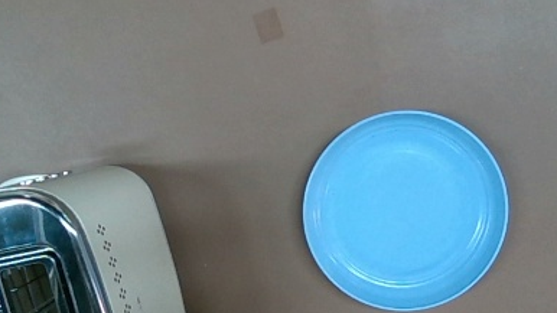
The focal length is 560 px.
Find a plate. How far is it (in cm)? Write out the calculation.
Pixel: (406, 194)
Endpoints: (303, 211), (507, 211)
Span in the image = 507 - 303 = 204 px
True span: about 19.8 cm
Distance from the camera = focal length * true span / span in the image = 560 * 19.8 / 204 = 54.4 cm
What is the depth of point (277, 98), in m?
0.554
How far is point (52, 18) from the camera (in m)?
0.550
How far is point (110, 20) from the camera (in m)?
0.548
